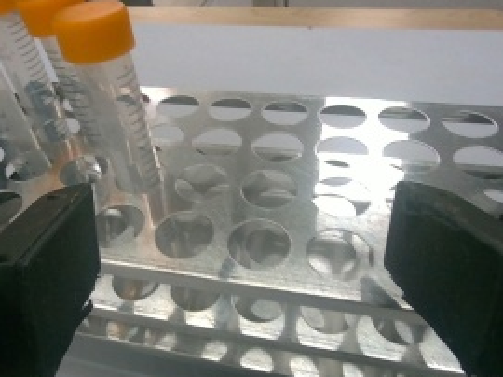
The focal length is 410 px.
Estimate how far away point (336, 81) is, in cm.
31.9
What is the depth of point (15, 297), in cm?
6.7
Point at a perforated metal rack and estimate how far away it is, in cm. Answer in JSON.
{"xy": [244, 284], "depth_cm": 11.2}
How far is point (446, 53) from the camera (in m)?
0.34
